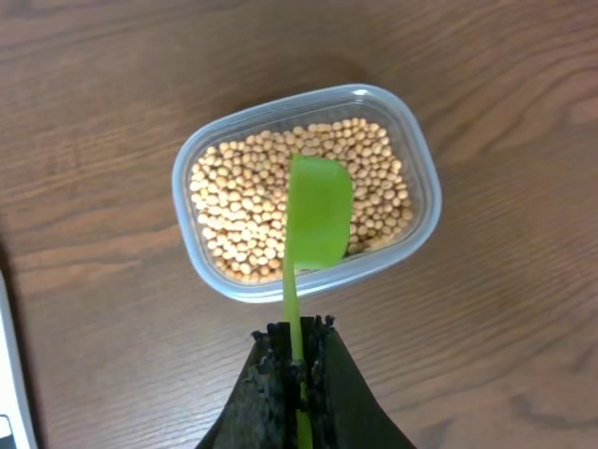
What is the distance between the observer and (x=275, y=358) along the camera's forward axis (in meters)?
0.086

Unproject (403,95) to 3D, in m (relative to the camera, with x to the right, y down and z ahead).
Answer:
(0.087, -0.108, 0.341)

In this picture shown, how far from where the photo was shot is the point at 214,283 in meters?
0.237

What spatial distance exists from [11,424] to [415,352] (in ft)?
0.959

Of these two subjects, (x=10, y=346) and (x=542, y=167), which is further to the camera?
(x=542, y=167)

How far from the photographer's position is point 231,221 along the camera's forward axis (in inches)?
10.17

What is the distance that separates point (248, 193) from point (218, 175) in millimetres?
23

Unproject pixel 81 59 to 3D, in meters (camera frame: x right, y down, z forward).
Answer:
(-0.185, -0.141, 0.335)

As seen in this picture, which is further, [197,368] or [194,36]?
[194,36]

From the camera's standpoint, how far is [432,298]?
316mm

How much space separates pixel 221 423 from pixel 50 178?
12.85 inches

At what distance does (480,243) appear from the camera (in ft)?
1.063

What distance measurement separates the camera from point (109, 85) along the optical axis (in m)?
0.332

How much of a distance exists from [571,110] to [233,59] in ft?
0.946

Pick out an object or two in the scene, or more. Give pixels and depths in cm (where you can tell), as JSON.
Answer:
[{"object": "clear tub", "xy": [430, 212]}, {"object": "beans", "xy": [234, 212], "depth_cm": 25.7}, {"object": "green scoop", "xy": [315, 212]}]

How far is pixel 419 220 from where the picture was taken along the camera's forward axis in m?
0.256

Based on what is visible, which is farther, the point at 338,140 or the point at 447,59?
the point at 447,59

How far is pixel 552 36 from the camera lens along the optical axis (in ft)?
1.163
